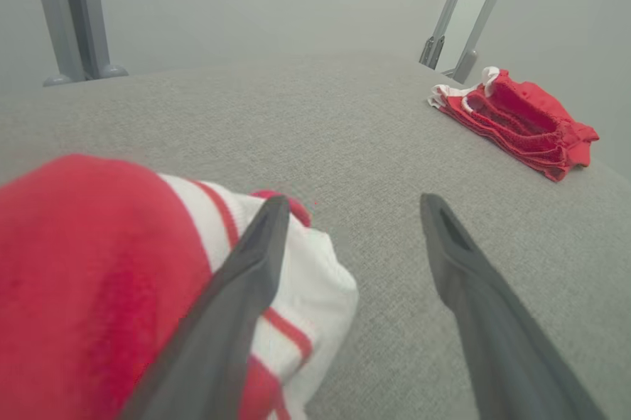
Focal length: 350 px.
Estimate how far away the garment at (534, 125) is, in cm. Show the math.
Actual size ≈ 14.7 cm
Opposite edges: (472, 87), (589, 160)
Apparent size = √((589 − 472)² + (160 − 87)²) = 138 px
Depth = focal length × actual size ÷ apparent size = 350 × 14.7 ÷ 138 = 37.3 cm
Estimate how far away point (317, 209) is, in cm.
21.1
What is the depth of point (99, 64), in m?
0.527
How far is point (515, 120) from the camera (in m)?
0.359
